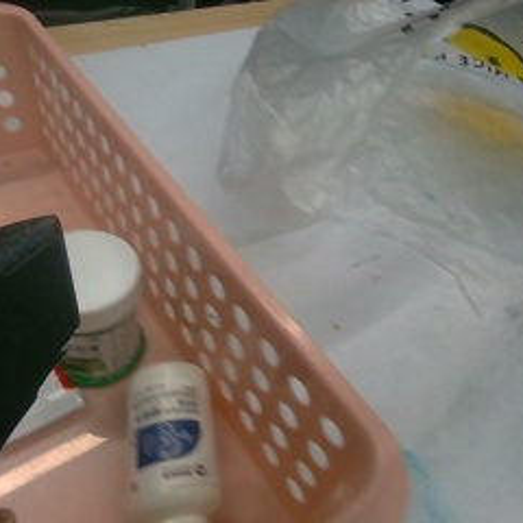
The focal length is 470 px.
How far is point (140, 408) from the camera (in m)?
0.17
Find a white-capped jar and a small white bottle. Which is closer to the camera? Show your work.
White-capped jar: at (103, 354), depth ≈ 18.3 cm
Small white bottle: at (171, 423), depth ≈ 16.2 cm
Compare the depths: 16.2 < 18.3
Closer: small white bottle
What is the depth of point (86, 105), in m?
0.20
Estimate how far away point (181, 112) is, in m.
0.35
